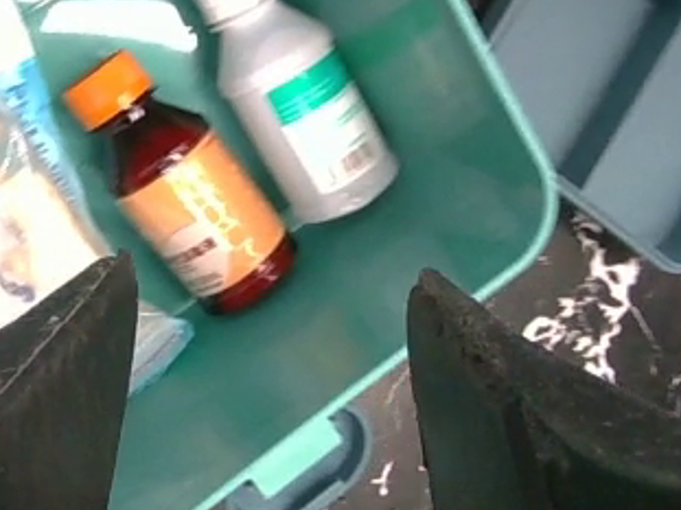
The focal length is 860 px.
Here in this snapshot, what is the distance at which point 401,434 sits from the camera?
401 mm

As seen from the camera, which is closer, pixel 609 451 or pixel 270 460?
pixel 609 451

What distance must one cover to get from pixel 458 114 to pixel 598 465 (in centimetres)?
21.3

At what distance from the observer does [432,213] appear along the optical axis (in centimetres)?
30.4

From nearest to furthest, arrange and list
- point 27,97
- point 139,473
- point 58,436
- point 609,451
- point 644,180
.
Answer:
point 609,451 → point 58,436 → point 139,473 → point 27,97 → point 644,180

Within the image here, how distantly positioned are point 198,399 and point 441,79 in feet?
0.422

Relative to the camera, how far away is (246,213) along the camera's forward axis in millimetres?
305

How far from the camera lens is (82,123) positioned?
0.311 metres

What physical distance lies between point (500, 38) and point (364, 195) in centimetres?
9.3

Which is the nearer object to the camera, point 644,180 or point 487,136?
point 487,136

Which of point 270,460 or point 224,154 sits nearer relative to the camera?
point 270,460

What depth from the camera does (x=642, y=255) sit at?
401 mm

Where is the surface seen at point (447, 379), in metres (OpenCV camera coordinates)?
(0.014, 0.016, 0.118)

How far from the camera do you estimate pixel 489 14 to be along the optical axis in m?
0.361

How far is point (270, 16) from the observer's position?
0.979 feet

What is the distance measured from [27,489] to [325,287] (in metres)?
0.214

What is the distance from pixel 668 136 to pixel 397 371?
17.4 cm

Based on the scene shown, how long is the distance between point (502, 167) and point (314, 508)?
0.119 metres

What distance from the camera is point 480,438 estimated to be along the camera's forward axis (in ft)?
0.327

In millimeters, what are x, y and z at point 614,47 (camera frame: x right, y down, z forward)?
(127, -97, 400)

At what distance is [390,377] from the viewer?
393 millimetres

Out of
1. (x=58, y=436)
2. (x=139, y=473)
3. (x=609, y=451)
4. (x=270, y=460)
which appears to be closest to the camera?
(x=609, y=451)

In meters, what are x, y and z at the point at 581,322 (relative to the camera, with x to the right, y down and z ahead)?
(0.115, 0.032, 0.427)
